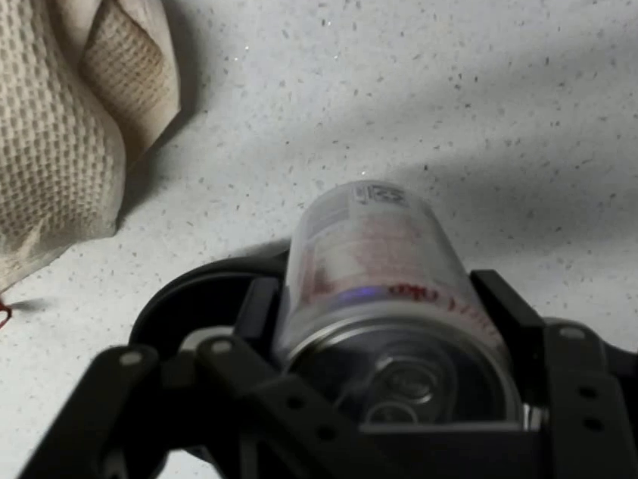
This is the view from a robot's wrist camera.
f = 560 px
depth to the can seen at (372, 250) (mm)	147
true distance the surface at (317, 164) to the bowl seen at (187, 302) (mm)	97
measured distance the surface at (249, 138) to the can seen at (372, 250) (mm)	149
